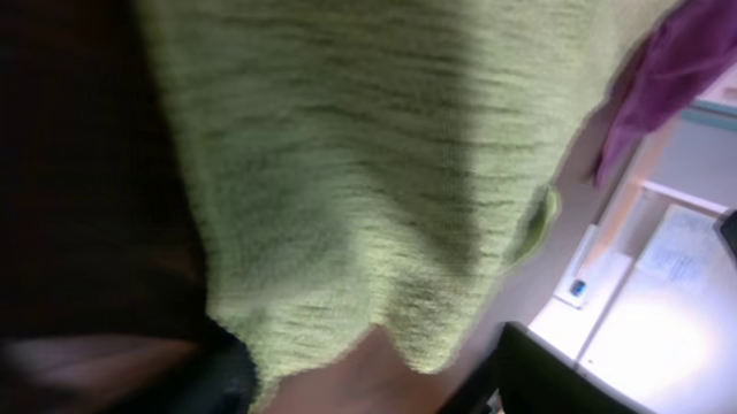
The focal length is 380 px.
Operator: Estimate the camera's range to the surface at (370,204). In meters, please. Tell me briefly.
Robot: Close to 0.094 m.
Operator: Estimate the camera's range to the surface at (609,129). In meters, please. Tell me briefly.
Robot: Close to 0.421 m.
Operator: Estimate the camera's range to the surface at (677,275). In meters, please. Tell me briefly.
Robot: Close to 2.785 m.
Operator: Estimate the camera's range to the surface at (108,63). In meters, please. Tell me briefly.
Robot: Close to 0.051 m.
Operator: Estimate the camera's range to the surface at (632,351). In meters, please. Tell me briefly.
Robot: Close to 2.883 m.
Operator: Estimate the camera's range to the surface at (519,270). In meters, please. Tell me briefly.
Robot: Close to 0.371 m.
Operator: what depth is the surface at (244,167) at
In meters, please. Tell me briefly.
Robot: Roughly 0.069 m.
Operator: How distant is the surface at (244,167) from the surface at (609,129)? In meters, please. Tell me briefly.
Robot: It's about 0.466 m.
